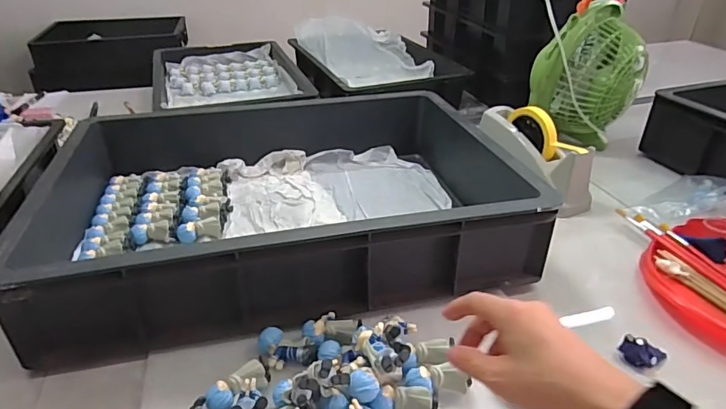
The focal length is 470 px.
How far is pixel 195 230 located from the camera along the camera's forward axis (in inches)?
25.22

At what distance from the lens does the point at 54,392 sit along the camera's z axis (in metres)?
0.456

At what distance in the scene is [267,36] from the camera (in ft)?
7.733

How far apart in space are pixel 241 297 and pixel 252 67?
834 mm

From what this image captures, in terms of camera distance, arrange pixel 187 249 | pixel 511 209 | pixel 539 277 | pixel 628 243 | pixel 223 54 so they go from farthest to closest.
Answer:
pixel 223 54 > pixel 628 243 > pixel 539 277 > pixel 511 209 > pixel 187 249

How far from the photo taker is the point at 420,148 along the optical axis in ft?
2.822

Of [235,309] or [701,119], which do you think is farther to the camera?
[701,119]

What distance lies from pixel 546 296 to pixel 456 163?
25.5 centimetres

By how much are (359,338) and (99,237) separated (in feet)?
1.269

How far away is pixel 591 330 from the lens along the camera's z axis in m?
0.530

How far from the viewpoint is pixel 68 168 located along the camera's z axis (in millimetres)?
601

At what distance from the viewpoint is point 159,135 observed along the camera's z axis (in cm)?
76.5

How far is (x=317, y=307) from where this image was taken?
520mm

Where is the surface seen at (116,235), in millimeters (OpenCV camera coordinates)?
(-324, 41, 612)

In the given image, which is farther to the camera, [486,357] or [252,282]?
[252,282]

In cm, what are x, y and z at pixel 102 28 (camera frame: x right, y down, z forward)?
(-118.9, -80.4, 209.2)

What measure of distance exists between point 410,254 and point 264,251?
16.0 cm

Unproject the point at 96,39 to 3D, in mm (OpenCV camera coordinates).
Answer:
(-1165, -722, 2006)

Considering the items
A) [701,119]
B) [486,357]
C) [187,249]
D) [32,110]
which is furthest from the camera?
[32,110]

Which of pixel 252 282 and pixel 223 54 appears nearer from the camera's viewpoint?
pixel 252 282

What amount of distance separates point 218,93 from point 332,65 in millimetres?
323

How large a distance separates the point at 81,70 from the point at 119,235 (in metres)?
1.676

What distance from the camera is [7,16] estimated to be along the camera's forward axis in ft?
6.663
